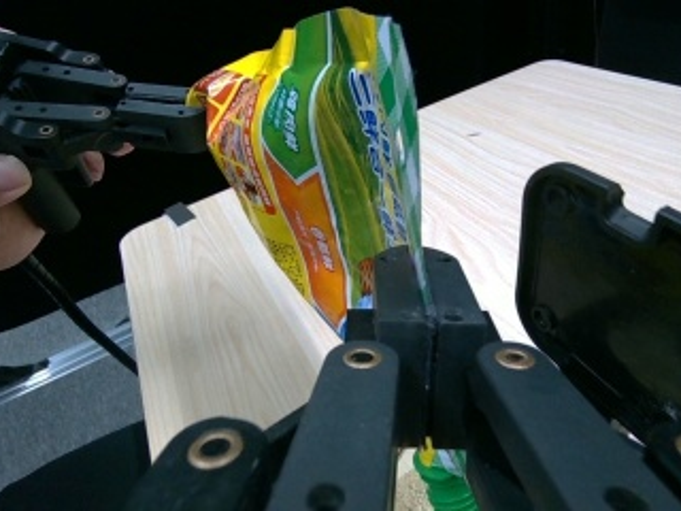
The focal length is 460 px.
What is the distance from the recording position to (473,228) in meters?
0.372

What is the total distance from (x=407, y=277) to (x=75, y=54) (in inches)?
9.54

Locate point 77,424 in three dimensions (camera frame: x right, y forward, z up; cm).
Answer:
(-61.7, 113.0, -40.0)

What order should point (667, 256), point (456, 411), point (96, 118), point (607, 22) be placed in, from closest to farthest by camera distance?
point (456, 411) → point (667, 256) → point (96, 118) → point (607, 22)

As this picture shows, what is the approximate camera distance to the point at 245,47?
1.109 m

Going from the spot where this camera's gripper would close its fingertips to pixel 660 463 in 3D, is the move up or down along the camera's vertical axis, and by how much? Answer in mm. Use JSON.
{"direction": "down", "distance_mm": 17}

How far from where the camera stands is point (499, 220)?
1.223 ft

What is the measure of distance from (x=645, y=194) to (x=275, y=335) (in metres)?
0.310

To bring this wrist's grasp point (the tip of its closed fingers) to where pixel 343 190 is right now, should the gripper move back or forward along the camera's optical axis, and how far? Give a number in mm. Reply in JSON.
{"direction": "forward", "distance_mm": 19}

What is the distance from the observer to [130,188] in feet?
4.021

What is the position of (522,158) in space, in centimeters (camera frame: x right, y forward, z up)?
(17.7, 43.7, 9.4)

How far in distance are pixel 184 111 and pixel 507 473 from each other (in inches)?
8.12

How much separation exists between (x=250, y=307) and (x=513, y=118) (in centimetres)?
35.8

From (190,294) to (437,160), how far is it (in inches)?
10.68

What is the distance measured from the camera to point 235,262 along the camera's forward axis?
0.412 metres

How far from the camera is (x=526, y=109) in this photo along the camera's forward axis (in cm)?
51.5

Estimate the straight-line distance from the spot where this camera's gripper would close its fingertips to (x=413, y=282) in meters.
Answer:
0.019

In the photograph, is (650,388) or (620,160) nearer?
(650,388)

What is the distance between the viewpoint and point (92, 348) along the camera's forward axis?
1323 millimetres

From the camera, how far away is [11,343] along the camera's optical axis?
55.84 inches

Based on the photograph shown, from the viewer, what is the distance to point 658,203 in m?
0.343

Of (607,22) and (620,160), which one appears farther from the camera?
(607,22)

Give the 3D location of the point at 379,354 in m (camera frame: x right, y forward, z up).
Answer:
(0.006, 0.071, -0.015)

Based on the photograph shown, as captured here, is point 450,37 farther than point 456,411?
Yes

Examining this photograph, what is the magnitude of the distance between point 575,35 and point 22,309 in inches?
69.13

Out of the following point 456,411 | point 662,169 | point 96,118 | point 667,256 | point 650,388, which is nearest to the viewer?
point 456,411

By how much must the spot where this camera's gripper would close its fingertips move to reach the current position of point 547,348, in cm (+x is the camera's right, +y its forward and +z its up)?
(5.9, 5.1, -2.7)
